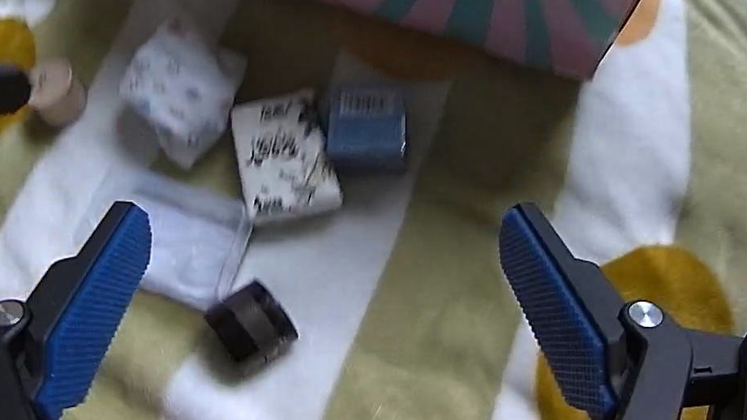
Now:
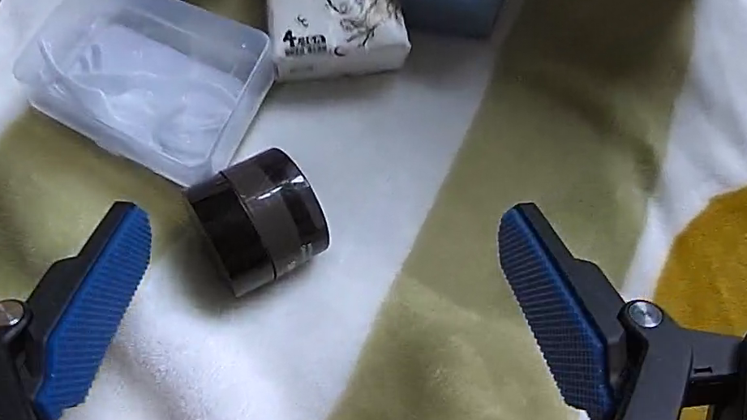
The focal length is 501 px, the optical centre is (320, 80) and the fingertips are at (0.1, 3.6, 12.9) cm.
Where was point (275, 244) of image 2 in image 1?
[262, 340]
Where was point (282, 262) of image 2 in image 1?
[268, 351]
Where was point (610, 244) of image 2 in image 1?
[501, 315]
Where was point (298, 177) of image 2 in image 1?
[271, 300]
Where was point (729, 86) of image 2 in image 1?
[604, 179]
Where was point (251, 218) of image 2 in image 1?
[244, 326]
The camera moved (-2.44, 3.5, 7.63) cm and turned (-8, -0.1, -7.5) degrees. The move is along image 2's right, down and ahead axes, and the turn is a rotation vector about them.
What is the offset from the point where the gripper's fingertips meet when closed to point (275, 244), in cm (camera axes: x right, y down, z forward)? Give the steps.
Match in image 1: (262, 340)
Lens distortion: too large to triangulate
Depth by eye: about 12.5 cm
Right of the camera: about -1.2 cm
Down from the camera: about 4.3 cm
From the fingertips = (right, down, depth) - fingertips = (-1.2, 4.3, 12.5) - (0.1, 3.6, 12.9) = (-1.3, 0.7, -0.4) cm
Between the fingers? yes
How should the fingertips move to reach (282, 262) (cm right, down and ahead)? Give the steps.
Match in image 1: (268, 351)
Lens distortion: too large to triangulate
Depth by eye: about 12.7 cm
Right of the camera: about -1.0 cm
Down from the camera: about 4.9 cm
From the fingertips = (right, down, depth) - fingertips = (-1.0, 4.9, 12.7) - (0.1, 3.6, 12.9) = (-1.1, 1.3, -0.2) cm
Between the fingers? maybe
